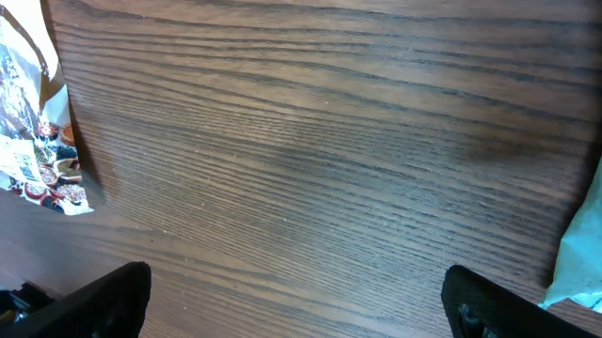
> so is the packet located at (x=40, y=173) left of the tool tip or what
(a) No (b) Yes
(b) Yes
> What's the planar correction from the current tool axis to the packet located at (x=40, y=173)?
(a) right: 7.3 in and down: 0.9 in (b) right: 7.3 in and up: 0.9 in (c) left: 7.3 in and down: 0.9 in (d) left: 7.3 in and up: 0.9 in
(c) left: 7.3 in and down: 0.9 in
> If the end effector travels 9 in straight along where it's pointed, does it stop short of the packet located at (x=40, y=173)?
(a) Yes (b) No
(b) No
